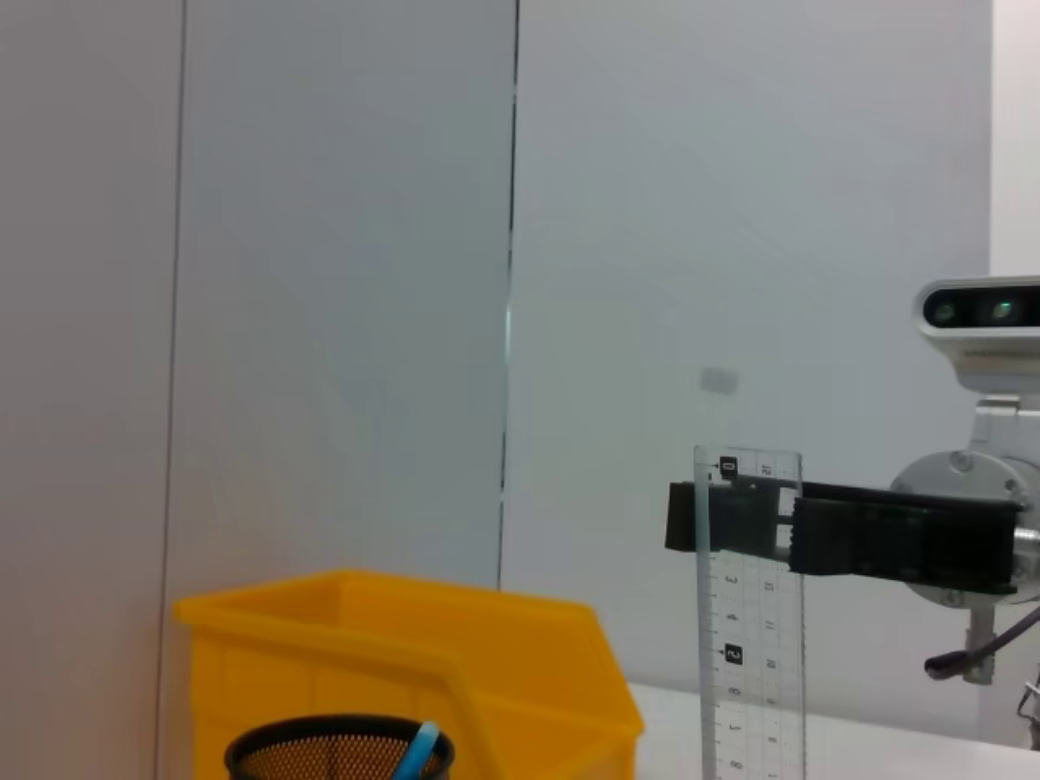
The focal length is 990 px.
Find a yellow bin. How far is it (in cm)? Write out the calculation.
Location: (514, 673)
Endpoints: (192, 676), (621, 676)
Size in the image = 621 - 192 = 429 px
Actual size ~ 23.4 cm
Depth = focal length * actual size / size in the image = 990 * 23.4 / 429 = 54.0 cm
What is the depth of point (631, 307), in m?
0.892
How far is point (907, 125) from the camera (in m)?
0.799
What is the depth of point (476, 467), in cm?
89.5
